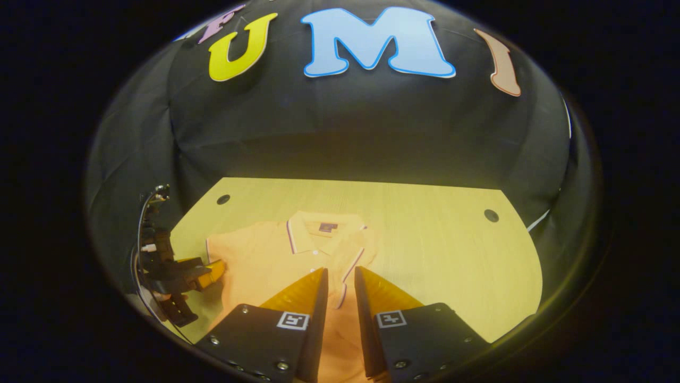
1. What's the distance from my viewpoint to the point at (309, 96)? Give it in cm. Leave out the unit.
36.0
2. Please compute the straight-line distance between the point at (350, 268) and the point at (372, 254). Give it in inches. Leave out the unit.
2.0
